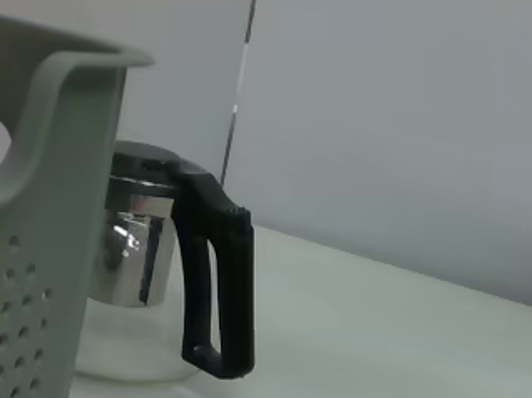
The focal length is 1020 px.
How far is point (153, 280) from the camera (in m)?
0.562
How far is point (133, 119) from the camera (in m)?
0.839
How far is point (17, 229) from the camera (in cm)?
28.8
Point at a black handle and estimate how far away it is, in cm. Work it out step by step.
Location: (206, 218)
Edges: (209, 174), (224, 378)
Size in the image = sqrt((224 - 209)**2 + (378 - 174)**2) = 205 px
Real size ~ 10.8 cm
Distance = focal length * real size / size in the image = 1020 * 10.8 / 205 = 53.7 cm
